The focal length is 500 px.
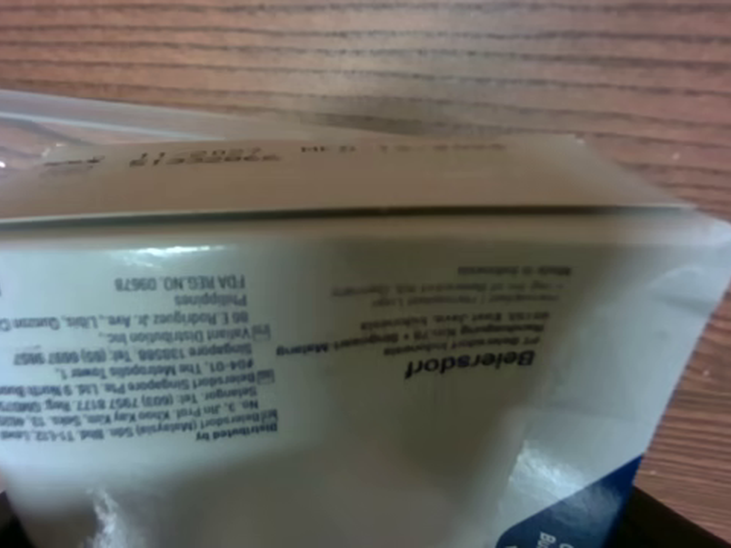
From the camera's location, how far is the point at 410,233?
1.80 inches

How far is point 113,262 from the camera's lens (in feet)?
0.139

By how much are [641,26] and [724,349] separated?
0.135 m

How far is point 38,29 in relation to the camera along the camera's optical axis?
19.0cm

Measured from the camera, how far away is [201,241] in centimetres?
4.3

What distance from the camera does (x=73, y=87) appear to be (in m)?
0.196

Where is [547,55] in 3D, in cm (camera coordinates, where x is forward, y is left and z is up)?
(18.9, -6.7, 8.1)

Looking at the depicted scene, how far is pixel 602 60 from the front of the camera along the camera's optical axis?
0.189 m

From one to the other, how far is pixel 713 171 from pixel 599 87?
0.055m

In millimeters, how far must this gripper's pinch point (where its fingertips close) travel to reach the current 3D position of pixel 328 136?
137

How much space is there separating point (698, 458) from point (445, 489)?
0.227 meters

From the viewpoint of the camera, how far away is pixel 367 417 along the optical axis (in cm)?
5.5

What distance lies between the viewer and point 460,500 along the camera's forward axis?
64 millimetres

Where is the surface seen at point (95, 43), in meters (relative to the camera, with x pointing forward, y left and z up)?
(0.191, 0.110, 0.094)

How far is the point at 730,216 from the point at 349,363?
21.2cm

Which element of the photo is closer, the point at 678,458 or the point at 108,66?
the point at 108,66

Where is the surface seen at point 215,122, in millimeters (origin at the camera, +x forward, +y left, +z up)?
(198, 62, 62)

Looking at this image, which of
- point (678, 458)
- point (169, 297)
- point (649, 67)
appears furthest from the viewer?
point (678, 458)

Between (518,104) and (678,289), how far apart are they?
16.2 centimetres

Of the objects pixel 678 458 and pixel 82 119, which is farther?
pixel 678 458

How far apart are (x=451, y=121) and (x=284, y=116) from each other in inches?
2.61

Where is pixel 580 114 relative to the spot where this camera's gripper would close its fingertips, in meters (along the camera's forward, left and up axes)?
(0.100, -0.090, 0.095)

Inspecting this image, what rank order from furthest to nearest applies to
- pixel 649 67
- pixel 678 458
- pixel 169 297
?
pixel 678 458, pixel 649 67, pixel 169 297

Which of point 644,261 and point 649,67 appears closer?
point 644,261

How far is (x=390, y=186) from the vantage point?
53mm

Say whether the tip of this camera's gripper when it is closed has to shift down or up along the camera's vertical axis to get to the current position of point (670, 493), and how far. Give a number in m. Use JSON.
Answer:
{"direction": "down", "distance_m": 0.067}

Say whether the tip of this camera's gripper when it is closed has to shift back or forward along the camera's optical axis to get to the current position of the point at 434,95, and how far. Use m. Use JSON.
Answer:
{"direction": "forward", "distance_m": 0.099}
